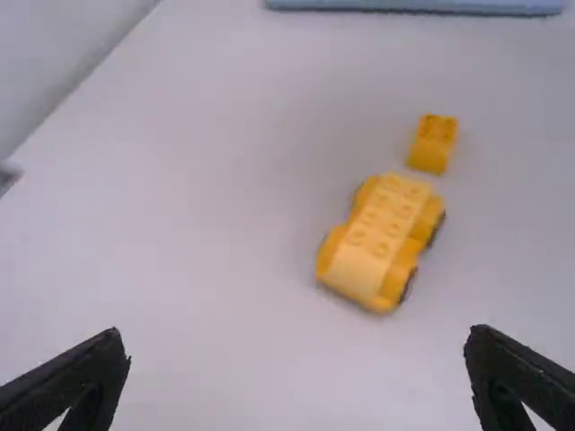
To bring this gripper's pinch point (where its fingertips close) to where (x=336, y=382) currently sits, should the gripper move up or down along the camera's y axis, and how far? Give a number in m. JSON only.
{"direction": "down", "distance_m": 0.061}

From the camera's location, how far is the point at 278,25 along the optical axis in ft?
1.49

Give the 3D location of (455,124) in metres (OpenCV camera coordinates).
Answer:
(0.131, -0.077, 0.285)

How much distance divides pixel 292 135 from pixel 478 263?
0.19 m

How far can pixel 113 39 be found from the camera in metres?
0.48

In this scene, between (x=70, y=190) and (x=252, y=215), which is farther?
(x=70, y=190)

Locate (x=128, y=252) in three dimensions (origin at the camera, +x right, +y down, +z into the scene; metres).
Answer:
(-0.129, 0.026, 0.270)

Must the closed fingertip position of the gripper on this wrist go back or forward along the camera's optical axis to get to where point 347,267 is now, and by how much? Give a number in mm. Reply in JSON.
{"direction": "forward", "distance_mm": 113}

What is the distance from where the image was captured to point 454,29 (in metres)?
0.41

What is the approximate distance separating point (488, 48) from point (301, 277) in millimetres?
338

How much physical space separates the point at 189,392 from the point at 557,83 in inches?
16.33

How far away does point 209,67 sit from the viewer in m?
0.41

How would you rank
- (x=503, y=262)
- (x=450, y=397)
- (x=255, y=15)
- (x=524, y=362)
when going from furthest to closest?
(x=255, y=15)
(x=503, y=262)
(x=450, y=397)
(x=524, y=362)

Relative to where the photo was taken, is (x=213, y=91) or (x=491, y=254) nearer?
(x=491, y=254)

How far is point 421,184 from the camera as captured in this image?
232mm

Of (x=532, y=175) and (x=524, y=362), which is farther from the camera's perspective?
(x=532, y=175)

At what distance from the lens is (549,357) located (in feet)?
0.66

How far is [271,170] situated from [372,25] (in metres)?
0.26

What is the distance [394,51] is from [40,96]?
0.40 m

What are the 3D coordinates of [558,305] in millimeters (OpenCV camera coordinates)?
(164, 54, 216)

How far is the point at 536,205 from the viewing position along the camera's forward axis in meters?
0.26

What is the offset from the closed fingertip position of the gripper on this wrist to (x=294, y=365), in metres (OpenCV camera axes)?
(-0.001, 0.054, 0.116)

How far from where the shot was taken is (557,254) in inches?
9.28

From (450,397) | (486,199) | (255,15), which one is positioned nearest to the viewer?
(450,397)

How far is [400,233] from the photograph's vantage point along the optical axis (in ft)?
0.69

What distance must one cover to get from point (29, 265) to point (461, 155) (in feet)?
1.18

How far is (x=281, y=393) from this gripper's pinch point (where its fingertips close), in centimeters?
12.7
